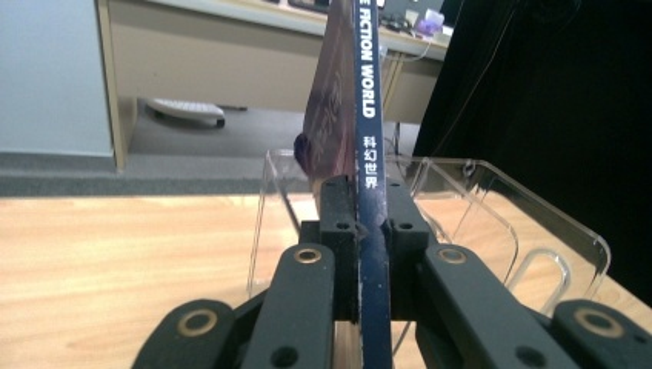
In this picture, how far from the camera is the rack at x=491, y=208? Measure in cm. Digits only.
32.9
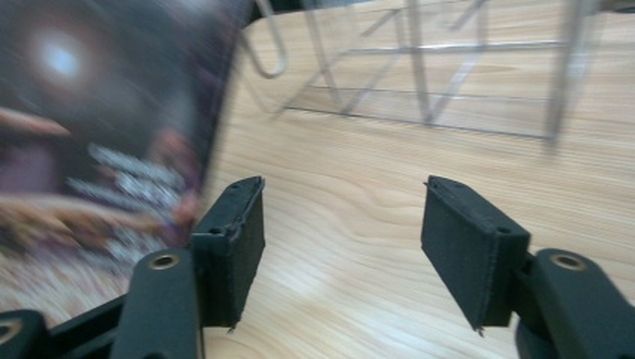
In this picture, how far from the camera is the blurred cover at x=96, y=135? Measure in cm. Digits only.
14.0
